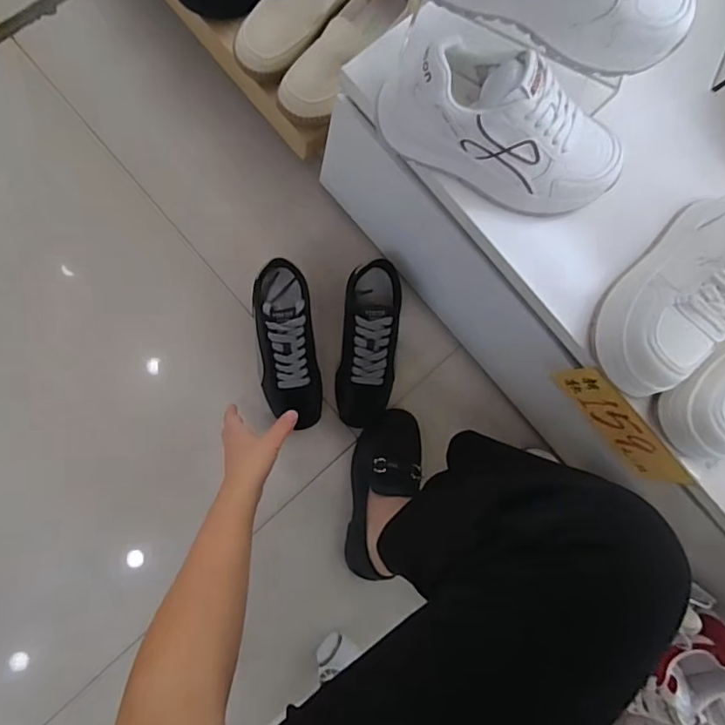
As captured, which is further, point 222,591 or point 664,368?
point 664,368

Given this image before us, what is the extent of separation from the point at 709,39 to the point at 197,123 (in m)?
0.764

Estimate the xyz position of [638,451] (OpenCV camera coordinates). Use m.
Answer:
(0.302, 0.098, 0.570)

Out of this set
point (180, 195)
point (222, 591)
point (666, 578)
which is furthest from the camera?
point (180, 195)

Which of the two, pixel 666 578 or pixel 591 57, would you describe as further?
pixel 591 57

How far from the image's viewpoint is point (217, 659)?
38.0 centimetres

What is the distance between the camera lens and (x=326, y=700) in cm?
44.9

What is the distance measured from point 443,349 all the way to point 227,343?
42.2 centimetres

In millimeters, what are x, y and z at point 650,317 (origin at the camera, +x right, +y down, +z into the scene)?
(262, -41, 473)

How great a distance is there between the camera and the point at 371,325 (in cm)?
67.4

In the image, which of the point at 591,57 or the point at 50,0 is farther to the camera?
the point at 50,0

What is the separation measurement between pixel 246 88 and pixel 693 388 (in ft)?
2.158

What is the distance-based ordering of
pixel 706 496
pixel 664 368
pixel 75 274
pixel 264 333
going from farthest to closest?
1. pixel 75 274
2. pixel 264 333
3. pixel 706 496
4. pixel 664 368

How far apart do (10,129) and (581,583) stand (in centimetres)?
96.6

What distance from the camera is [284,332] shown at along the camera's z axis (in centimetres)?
65.5

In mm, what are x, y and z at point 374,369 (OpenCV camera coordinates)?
(14, 9, 699)

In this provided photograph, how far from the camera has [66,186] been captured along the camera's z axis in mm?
833

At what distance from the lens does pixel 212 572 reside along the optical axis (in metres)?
0.423

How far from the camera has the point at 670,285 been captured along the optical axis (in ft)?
1.572

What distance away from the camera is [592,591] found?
37.9 centimetres

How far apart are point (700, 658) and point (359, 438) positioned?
0.498 m

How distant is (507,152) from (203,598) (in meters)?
0.465

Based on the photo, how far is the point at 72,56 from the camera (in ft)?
2.338
